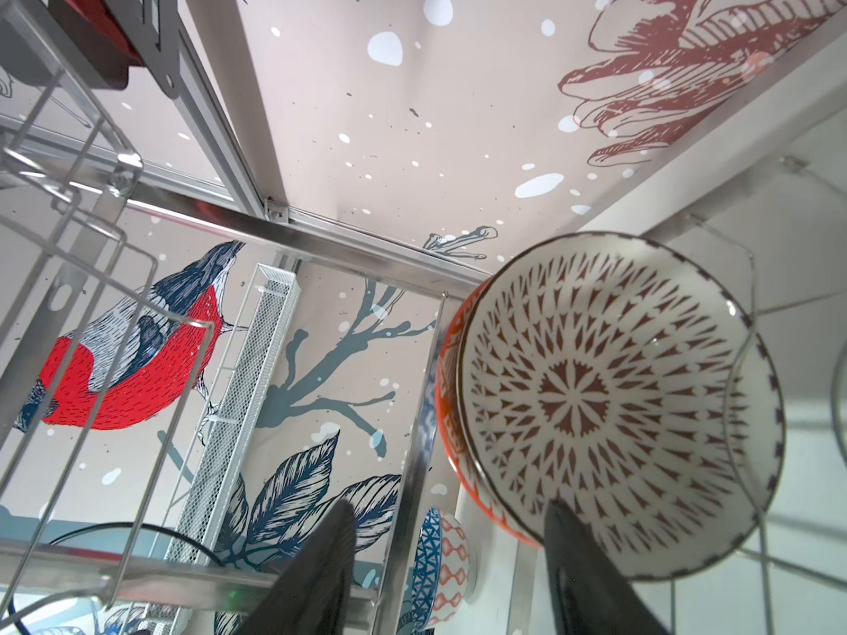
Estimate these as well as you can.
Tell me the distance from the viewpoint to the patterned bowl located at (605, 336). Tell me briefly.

The patterned bowl located at (605, 336) sits about 16.9 centimetres away.

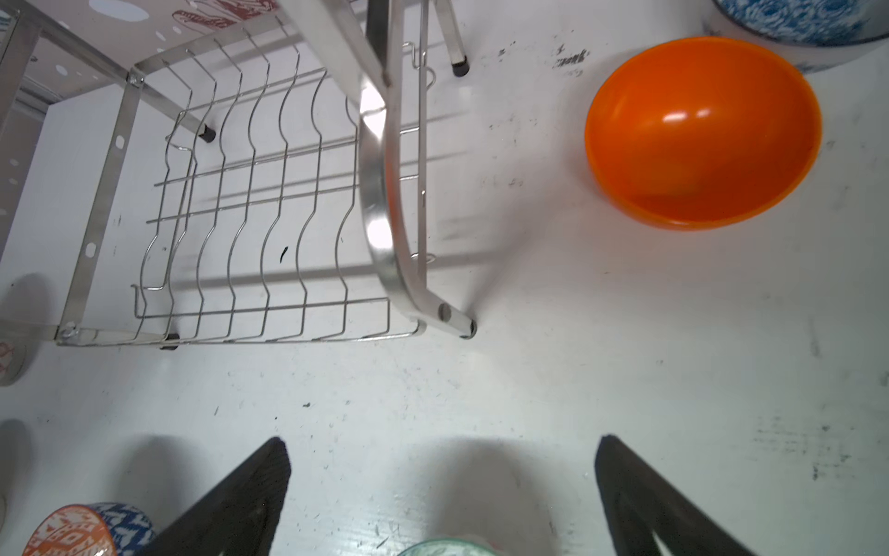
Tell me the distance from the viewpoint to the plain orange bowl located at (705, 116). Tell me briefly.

The plain orange bowl sits about 20.3 centimetres away.

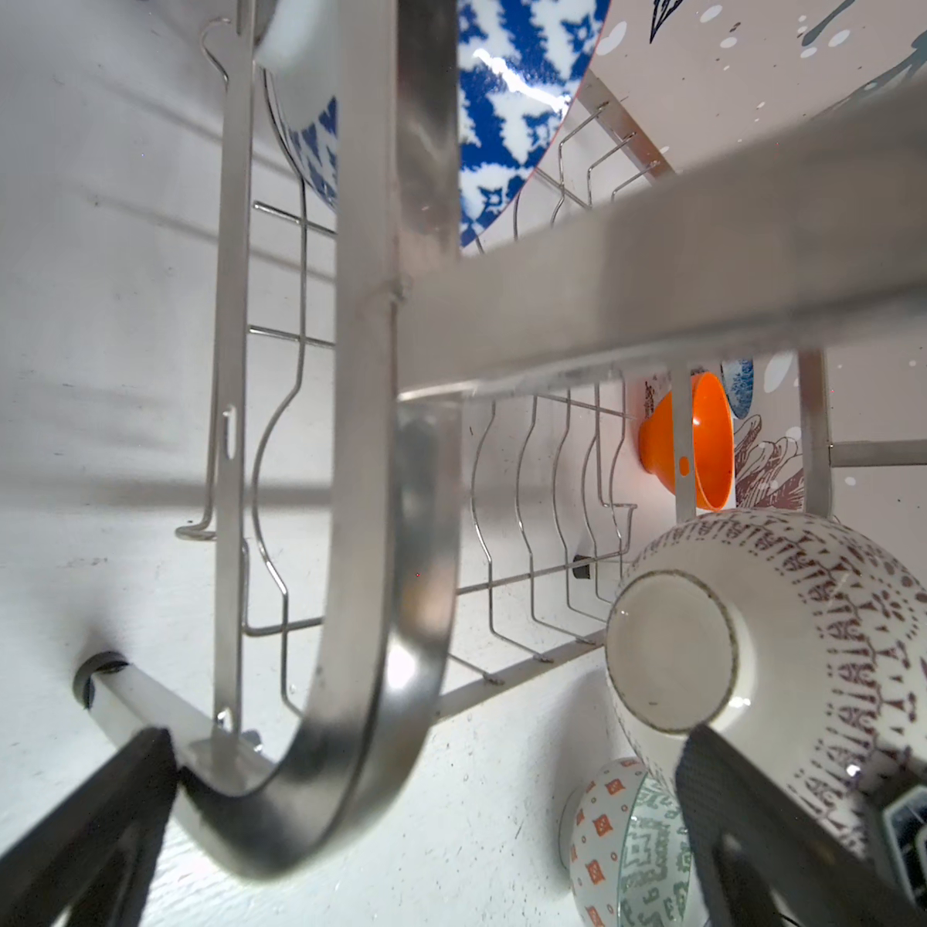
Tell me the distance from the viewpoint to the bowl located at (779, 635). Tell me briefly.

The bowl located at (779, 635) sits about 15.3 centimetres away.

